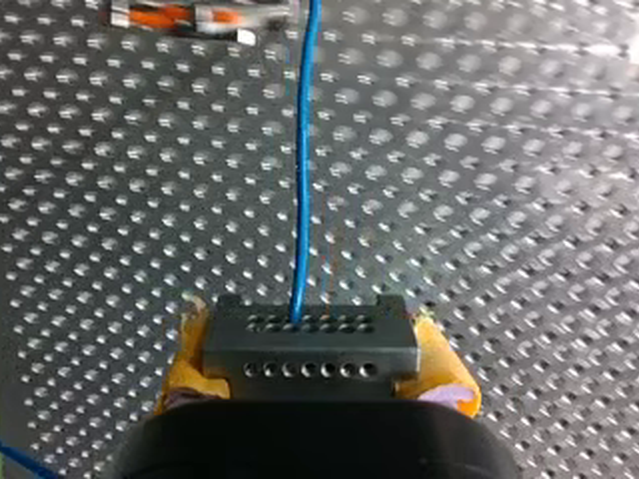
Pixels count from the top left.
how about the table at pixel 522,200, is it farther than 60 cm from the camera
no
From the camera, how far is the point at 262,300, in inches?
14.7 in
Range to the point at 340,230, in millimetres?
351 mm
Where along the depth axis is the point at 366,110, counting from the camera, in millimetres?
325 mm
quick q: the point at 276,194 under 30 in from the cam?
yes
